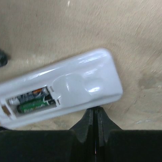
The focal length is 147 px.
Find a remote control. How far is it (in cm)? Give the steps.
Pixel: (63, 84)
Edges: (44, 67), (59, 115)
Apparent size = sqrt((59 - 44)^2 + (115 - 67)^2) = 50 px
Physical size: about 4.8 cm
Depth = focal length * physical size / apparent size = 147 * 4.8 / 50 = 14.1 cm
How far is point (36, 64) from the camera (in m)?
0.141
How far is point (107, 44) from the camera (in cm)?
12.8
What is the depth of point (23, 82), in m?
0.134
